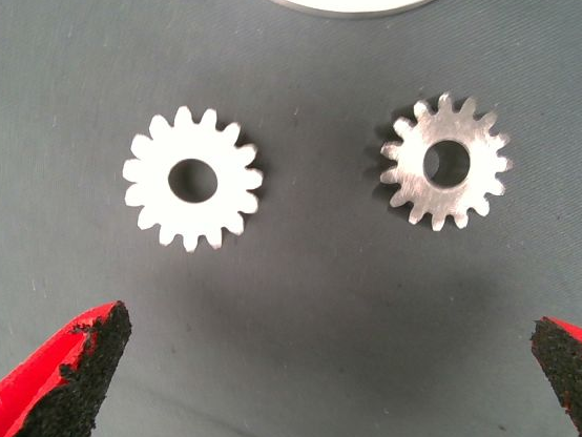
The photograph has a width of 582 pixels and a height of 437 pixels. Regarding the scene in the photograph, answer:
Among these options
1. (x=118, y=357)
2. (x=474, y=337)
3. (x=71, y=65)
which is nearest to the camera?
(x=118, y=357)

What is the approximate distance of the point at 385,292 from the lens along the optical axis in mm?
152

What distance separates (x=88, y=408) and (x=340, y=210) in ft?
0.322

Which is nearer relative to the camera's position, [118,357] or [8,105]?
[118,357]

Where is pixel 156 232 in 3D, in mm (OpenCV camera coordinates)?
(-48, 5, 145)

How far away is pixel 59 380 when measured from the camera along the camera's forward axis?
2.66 inches

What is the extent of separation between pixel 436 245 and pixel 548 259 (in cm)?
4.5

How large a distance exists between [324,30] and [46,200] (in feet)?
0.365

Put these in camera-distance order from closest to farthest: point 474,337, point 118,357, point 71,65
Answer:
1. point 118,357
2. point 71,65
3. point 474,337

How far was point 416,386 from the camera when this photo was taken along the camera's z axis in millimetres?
157

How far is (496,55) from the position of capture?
0.464 feet

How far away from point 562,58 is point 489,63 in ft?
0.088

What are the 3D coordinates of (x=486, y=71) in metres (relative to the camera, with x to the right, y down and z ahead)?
(0.068, -0.051, 0.142)

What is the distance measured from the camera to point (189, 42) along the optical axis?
0.447 ft

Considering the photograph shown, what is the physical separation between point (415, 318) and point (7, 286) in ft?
0.490

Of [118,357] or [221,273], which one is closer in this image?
[118,357]

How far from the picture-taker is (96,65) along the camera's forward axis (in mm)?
136

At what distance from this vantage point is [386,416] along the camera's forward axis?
15.9 cm

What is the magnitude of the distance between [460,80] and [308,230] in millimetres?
75

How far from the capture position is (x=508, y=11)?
0.458ft

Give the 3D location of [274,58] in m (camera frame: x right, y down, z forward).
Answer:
(-0.005, -0.054, 0.138)

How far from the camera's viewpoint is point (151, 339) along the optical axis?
150 mm

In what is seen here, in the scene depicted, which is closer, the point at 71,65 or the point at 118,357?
the point at 118,357
